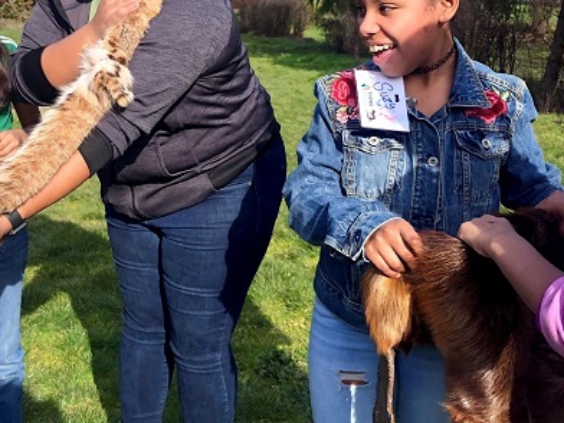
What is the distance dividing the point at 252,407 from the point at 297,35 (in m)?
18.9

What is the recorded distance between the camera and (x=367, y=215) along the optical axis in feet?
6.11

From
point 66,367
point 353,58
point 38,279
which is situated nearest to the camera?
point 66,367

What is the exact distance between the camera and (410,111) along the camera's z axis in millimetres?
2105

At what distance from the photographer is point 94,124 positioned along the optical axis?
2.09 meters

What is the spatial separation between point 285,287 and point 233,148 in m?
2.68

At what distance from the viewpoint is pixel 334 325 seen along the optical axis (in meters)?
2.18

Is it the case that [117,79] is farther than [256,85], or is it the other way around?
[256,85]

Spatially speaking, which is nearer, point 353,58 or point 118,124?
point 118,124

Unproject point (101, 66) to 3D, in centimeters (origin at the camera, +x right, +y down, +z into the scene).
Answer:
(-51, -41, 210)

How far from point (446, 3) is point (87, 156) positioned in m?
1.08

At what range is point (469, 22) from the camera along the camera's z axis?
238 centimetres

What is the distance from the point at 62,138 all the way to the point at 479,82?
3.84 ft

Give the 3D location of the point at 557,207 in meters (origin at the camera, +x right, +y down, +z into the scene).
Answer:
(0.68, -0.01, 1.94)

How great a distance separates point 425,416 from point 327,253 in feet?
1.76

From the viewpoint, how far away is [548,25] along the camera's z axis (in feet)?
39.1

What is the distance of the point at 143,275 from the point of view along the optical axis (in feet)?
9.09

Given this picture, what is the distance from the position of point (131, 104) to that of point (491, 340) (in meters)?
1.16

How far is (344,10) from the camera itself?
8.34 ft

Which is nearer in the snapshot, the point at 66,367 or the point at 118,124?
the point at 118,124

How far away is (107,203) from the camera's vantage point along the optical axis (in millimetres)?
2733

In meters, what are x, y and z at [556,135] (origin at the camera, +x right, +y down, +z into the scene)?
(3.44, -0.96, 9.77)

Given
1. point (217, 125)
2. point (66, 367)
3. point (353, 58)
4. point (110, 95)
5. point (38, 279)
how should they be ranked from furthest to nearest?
1. point (353, 58)
2. point (38, 279)
3. point (66, 367)
4. point (217, 125)
5. point (110, 95)
